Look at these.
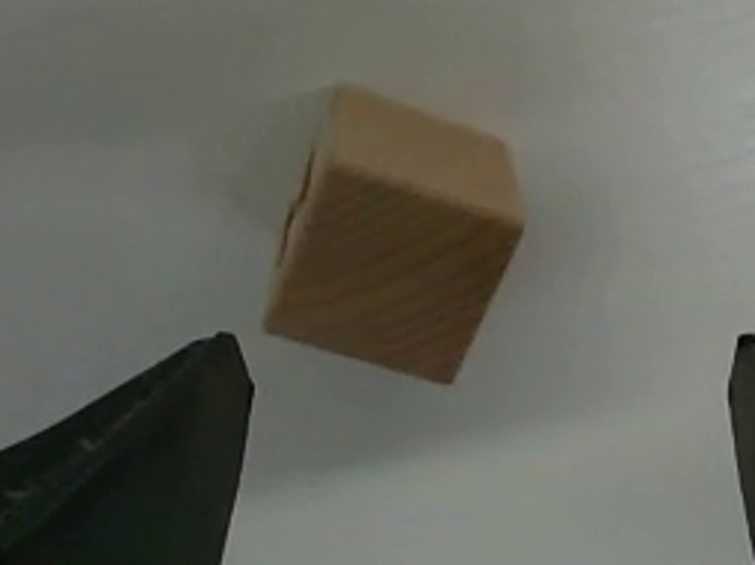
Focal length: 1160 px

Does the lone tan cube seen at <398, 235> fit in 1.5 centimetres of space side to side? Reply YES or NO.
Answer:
NO
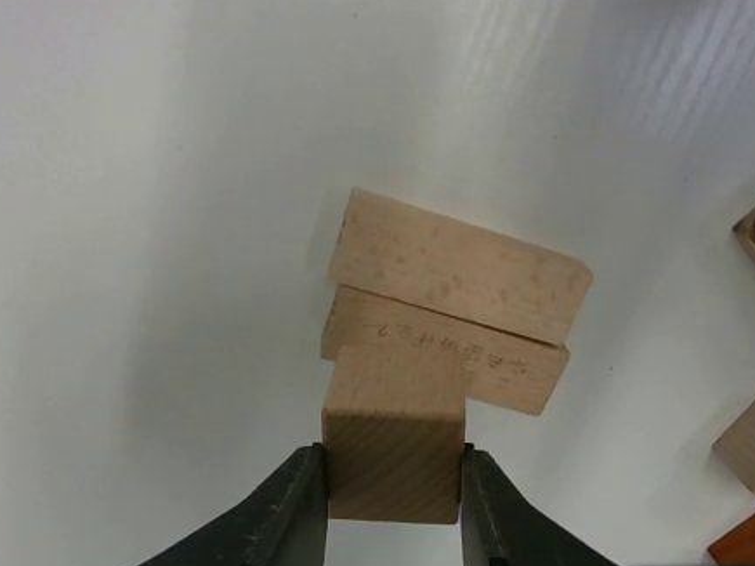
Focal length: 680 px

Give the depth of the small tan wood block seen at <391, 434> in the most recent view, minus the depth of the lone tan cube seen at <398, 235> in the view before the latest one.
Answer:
-2.2 centimetres
